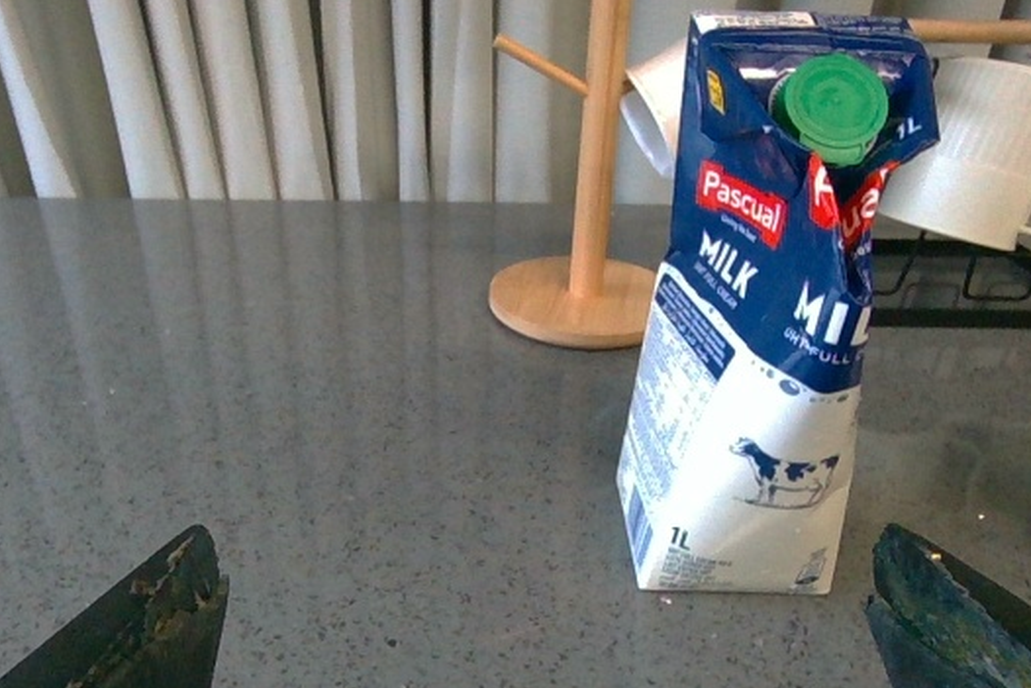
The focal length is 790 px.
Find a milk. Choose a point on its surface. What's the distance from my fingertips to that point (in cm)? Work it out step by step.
Where the fingertips would meet: at (531, 537), depth ≈ 10.2 cm
Milk: at (767, 310), depth ≈ 24.1 cm
Forward = object depth − fingertip depth = 24.1 − 10.2 = 13.9 cm
Right of the fingertips ≈ 8.5 cm
Down from the fingertips ≈ -4.1 cm
Distance = √(forward² + right² + down²) = √(13.9² + 8.5² + (-4.1)²) = 16.8 cm
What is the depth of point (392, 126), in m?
0.709
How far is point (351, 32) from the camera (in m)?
0.647
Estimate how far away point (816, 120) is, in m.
0.223
